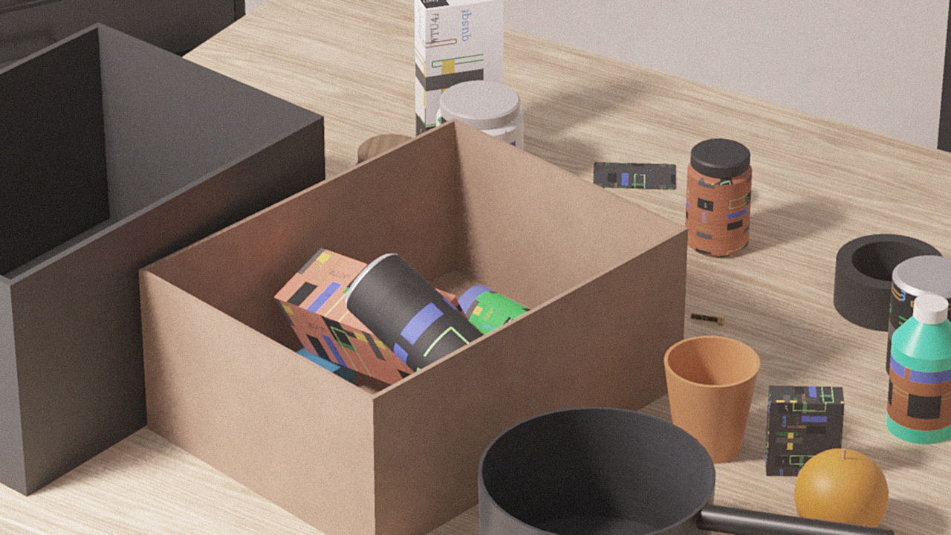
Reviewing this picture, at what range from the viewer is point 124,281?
9.874 ft

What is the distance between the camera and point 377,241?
3.234 meters

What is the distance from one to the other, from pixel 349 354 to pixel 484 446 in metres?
0.187

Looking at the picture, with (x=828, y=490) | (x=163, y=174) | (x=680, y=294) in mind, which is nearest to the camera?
(x=828, y=490)

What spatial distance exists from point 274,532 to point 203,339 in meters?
0.182

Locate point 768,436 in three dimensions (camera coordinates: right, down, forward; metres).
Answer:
(0.261, 0.151, 3.013)

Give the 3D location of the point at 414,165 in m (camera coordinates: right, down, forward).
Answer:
(-0.058, -0.098, 3.234)

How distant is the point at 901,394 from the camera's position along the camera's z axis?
3.064 m

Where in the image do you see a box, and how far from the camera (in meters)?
(801,426), 3.006 meters

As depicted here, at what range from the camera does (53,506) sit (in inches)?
117.84

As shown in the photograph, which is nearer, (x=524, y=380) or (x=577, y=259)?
(x=524, y=380)

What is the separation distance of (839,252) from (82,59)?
76.3 centimetres

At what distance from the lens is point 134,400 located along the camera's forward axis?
307.8cm

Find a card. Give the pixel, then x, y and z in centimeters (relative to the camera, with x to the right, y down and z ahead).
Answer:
(634, 175), at (16.5, -9.5, 350.6)

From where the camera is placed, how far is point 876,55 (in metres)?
5.158

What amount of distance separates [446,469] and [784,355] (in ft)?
1.394

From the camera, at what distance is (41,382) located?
2967mm

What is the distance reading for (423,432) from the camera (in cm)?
290.1

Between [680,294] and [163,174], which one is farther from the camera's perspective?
[163,174]
